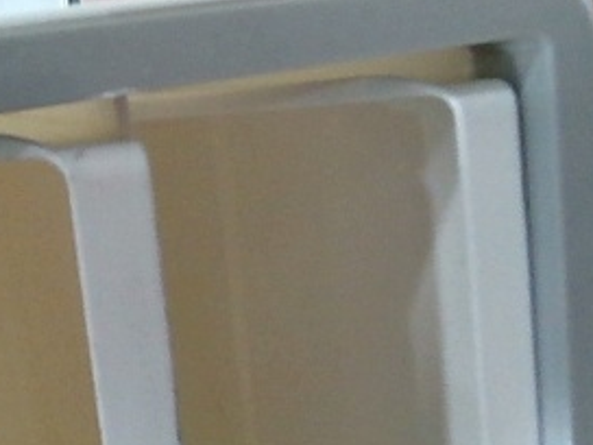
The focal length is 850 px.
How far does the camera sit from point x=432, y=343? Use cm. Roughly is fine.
~17 cm
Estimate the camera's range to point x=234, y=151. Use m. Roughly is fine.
~0.24 m
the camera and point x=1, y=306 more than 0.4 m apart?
nope
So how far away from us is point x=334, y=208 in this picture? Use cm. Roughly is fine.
~20 cm
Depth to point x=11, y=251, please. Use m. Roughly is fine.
~0.22 m
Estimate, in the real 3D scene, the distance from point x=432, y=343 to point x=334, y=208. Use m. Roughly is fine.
~0.04 m
